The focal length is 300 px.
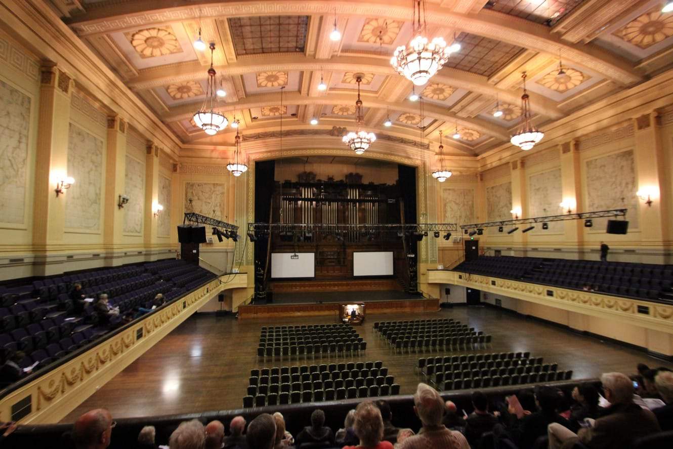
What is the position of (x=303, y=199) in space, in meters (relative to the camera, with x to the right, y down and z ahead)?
(-2.05, -1.56, 18.83)

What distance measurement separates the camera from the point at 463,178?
18.3 meters

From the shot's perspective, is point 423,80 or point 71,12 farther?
point 71,12

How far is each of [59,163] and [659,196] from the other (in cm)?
1655

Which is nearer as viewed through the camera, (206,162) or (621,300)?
(621,300)

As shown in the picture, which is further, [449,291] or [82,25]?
[449,291]

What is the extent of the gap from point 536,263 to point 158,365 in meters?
15.0

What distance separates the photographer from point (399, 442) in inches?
82.9

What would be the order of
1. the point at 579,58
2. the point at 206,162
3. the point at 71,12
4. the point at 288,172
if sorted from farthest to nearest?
the point at 288,172
the point at 206,162
the point at 579,58
the point at 71,12

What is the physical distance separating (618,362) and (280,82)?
14.4 metres

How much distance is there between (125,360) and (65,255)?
11.2 ft

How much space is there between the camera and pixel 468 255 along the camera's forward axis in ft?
58.8

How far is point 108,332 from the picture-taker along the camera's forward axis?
5301mm

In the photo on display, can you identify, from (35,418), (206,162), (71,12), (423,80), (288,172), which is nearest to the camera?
(35,418)

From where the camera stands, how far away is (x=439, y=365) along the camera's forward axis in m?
8.10

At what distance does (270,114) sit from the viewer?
45.8ft

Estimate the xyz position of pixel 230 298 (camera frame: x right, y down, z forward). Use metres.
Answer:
(-5.55, 3.89, 15.68)

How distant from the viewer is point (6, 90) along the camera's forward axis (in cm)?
581

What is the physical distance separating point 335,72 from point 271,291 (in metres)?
11.2

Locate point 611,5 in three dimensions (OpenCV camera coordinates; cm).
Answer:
(623, -497, 680)

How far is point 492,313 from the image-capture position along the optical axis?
1628 cm

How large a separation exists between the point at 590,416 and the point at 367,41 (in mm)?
9391

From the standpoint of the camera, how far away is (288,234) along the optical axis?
1597 cm
